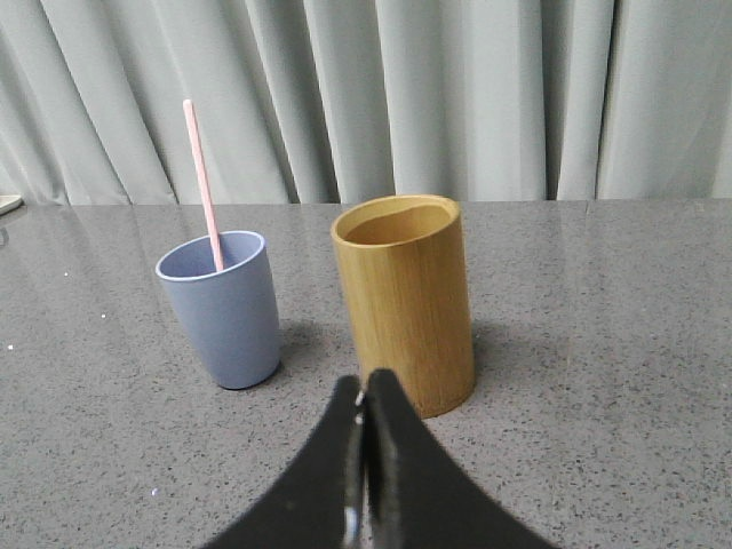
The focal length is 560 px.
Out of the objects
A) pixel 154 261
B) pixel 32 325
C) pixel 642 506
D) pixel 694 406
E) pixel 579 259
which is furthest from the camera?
pixel 154 261

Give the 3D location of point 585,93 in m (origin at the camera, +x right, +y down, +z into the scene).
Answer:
(0.233, -0.176, 0.595)

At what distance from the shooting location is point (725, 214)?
560 mm

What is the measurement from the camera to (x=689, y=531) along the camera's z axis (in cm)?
27.4

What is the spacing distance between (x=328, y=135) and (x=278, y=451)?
0.484m

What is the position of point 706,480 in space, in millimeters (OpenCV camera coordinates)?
(180, 115, 298)

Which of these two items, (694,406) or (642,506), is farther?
(694,406)

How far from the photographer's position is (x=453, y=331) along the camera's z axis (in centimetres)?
35.1

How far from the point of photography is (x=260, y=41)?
0.701 meters

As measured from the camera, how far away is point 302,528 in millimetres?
64

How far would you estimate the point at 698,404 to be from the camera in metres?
0.346

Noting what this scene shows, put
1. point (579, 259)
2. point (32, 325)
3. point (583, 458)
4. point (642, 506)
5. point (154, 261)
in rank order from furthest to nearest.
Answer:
point (154, 261)
point (32, 325)
point (579, 259)
point (583, 458)
point (642, 506)

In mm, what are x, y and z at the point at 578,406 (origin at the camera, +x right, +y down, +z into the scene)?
(137, 92, 360)

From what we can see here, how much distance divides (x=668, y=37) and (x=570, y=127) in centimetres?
12.1

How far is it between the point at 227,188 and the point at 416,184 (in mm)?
289

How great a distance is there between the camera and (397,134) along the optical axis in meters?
0.699

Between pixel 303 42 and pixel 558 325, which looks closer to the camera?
pixel 558 325

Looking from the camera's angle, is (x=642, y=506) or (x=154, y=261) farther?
(x=154, y=261)

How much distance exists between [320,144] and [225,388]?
0.434m

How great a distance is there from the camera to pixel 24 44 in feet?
2.668

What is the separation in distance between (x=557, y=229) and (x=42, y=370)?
512 millimetres

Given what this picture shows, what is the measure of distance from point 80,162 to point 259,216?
348mm

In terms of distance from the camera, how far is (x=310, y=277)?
0.584 meters
